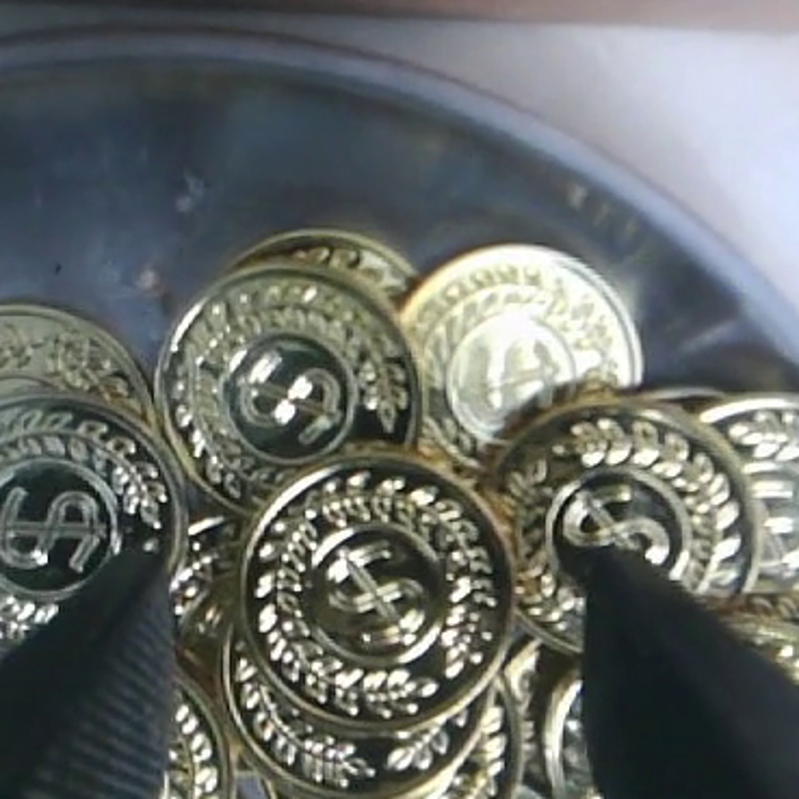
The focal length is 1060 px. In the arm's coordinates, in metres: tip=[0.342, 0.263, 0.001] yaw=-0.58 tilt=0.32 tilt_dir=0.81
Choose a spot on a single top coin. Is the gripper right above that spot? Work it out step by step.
Single top coin: pixel (377, 590)
Going straight down, the gripper lands at: (384, 616)
Error right in the picture ~ -0.001 m
Error up in the picture ~ 0.003 m
Picture right, in the arm's axes = (cos(yaw), sin(yaw)) = (cos(-0.58), sin(-0.58)) = (0.836, -0.548)
Picture up, in the arm's axes = (-sin(yaw), cos(yaw)) = (0.548, 0.836)
Move = error right * picture right + error up * picture up = -0.001 * (0.836, -0.548) + 0.003 * (0.548, 0.836) = (0.001, 0.003) m
Goal = tip + move = (0.342, 0.263) + (0.001, 0.003) = (0.343, 0.266) m
Length of the move = sqrt(0.001**2 + 0.003**2) = 0.003 m
Lined up (within 0.02 m)? 0.003 < 0.02, so yes
